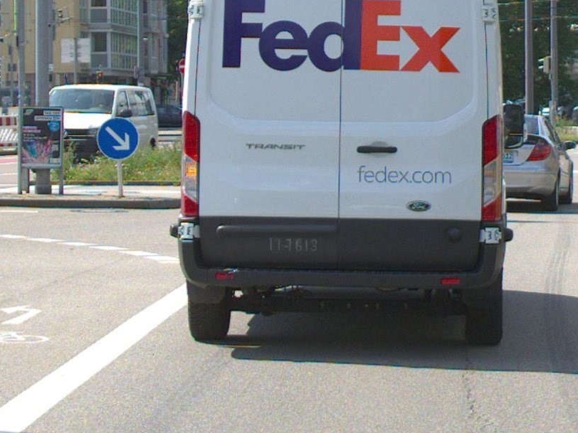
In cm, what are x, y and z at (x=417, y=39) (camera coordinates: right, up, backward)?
(75, 103, -1419)

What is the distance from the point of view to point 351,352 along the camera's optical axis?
15.1m

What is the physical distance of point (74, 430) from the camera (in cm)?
1147

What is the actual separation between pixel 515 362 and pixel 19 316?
407cm

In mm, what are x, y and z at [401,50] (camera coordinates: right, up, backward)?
(657, 967, -14223)

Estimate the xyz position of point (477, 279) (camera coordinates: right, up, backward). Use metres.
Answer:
(1.10, -0.36, -14.21)

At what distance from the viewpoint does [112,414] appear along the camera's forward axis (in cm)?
1206

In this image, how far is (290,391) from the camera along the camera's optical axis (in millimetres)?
13141

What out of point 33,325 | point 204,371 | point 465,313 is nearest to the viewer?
point 204,371

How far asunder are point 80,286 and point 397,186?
6.18 m

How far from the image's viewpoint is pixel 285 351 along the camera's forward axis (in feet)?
49.6

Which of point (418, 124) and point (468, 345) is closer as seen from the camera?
point (418, 124)

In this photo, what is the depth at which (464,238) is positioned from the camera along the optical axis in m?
14.2

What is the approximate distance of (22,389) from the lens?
42.7ft

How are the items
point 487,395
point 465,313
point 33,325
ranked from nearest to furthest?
point 487,395, point 465,313, point 33,325

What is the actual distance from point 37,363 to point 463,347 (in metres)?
2.88

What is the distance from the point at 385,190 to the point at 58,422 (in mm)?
3216

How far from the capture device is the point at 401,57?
14.2 metres

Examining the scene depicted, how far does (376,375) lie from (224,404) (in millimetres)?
1622

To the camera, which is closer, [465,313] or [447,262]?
[447,262]

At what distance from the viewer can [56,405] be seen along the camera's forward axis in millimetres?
12350

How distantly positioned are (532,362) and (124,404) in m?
3.21

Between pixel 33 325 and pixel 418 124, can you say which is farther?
pixel 33 325
